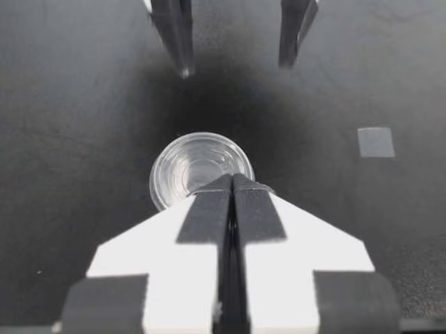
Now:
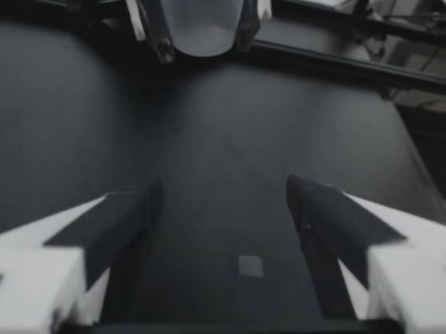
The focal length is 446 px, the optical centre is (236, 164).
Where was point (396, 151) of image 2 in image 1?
out of view
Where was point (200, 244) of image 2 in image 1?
[303, 115]
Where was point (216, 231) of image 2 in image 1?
[324, 93]
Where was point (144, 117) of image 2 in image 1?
out of view
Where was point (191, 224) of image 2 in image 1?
[287, 86]
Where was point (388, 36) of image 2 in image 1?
out of view
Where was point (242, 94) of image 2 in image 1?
out of view
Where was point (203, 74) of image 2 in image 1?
out of view
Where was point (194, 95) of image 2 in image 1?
out of view
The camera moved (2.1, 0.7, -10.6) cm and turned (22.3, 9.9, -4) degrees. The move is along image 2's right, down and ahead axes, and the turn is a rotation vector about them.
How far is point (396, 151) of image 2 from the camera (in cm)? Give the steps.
Same point in image 1: out of view, so can't triangulate
Depth ≈ 48.8 cm
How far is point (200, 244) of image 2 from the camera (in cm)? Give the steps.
Same point in image 1: (303, 115)
Lens distortion: small
With the camera's turn undone = (303, 115) rotated by (-22.3, -9.9, 4) degrees = (223, 294)
Shift in y = 294 − 244 = 50 px
Pixels from centre = 294 − 164 = 130 px
Depth = (focal length × move down − pixels from centre × move ahead) / shift = (446 × 0.7 − 130 × (-10.6)) / 50 = (312.2 − (-1378)) / 50 = 1690.2 / 50 = 33.8 cm
